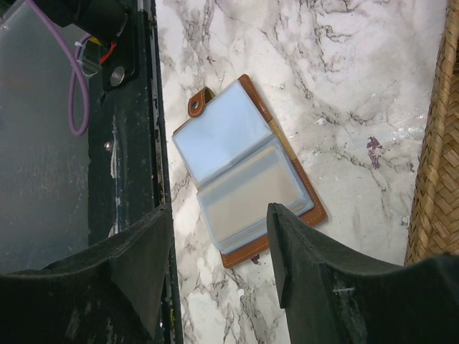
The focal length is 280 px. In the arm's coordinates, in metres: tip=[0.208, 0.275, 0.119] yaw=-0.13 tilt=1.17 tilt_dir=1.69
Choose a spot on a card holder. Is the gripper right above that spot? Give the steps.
Card holder: pixel (242, 128)
Spot straight below the gripper: (288, 222)
Error right in the image ≈ -0.032 m
Error up in the image ≈ 0.087 m
Image right, in the arm's axes = (cos(yaw), sin(yaw)) = (cos(-0.13), sin(-0.13)) = (0.992, -0.130)
Image up, in the arm's axes = (-sin(yaw), cos(yaw)) = (0.130, 0.992)
Move = error right · image right + error up · image up = -0.032 · (0.992, -0.130) + 0.087 · (0.130, 0.992) = (-0.020, 0.090) m
New position = tip + move = (0.208, 0.275) + (-0.020, 0.090) = (0.188, 0.365) m
Distance to move = √((-0.020)² + 0.090²) = 0.092 m
Lined up (within 0.02 m)? 0.092 ≥ 0.02, so no
